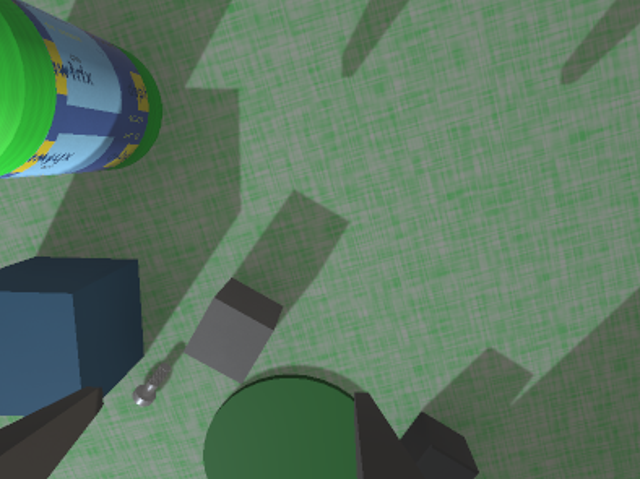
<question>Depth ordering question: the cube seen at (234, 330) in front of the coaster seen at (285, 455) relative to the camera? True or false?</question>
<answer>True.</answer>
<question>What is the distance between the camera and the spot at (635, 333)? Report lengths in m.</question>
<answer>0.214 meters.</answer>
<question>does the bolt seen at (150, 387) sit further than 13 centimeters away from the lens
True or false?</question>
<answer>True.</answer>
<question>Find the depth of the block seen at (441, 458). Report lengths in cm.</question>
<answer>20.3 centimeters.</answer>
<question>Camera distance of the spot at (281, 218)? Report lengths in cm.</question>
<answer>21.2 centimeters.</answer>
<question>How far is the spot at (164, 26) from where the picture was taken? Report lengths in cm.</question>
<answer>19.7 centimeters.</answer>
